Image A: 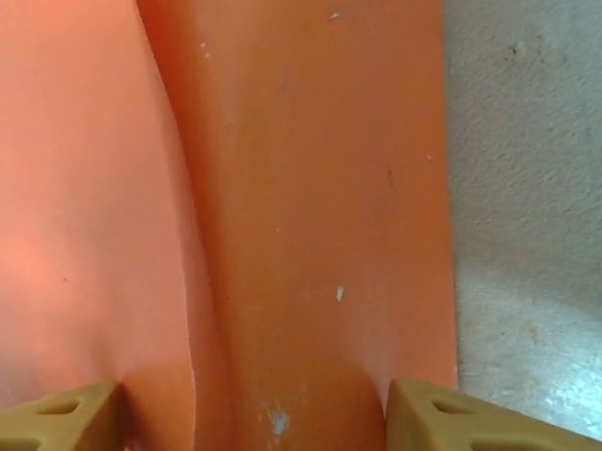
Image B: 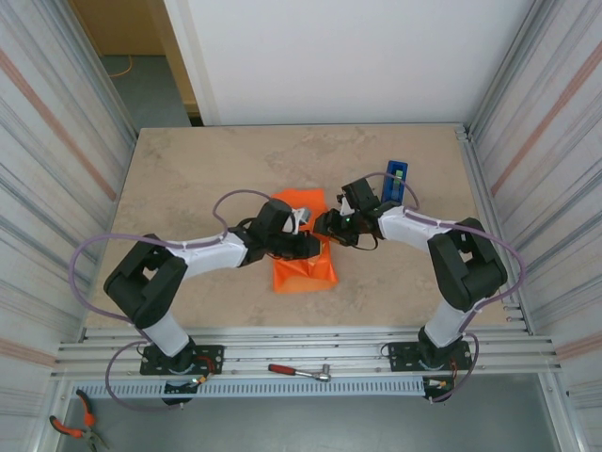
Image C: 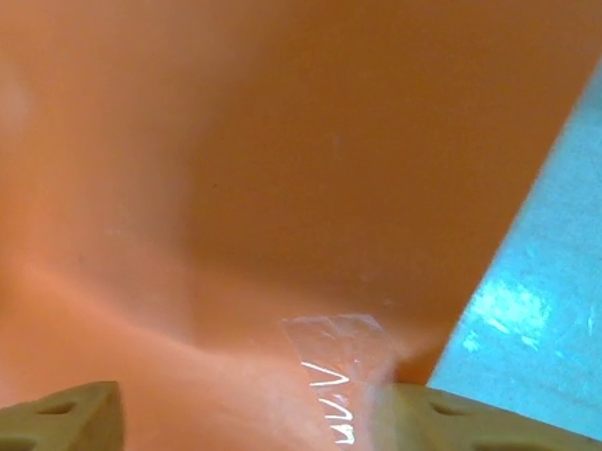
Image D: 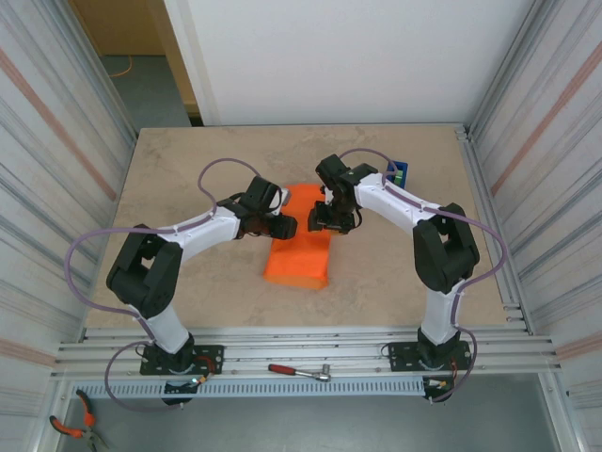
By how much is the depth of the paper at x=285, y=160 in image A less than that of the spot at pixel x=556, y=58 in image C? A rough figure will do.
5 cm

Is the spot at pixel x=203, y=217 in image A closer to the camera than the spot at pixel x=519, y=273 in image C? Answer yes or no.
yes

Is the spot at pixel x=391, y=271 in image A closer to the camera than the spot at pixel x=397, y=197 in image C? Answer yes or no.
yes

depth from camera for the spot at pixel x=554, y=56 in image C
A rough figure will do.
13 cm

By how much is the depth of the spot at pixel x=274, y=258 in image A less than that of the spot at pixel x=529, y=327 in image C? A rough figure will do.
8 cm

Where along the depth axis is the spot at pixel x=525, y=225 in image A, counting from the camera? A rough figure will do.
11 cm

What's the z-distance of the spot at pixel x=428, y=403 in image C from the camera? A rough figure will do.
8 cm

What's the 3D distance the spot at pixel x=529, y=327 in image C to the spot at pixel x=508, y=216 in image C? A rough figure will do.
4 cm

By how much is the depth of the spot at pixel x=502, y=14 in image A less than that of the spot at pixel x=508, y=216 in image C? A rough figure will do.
3 cm

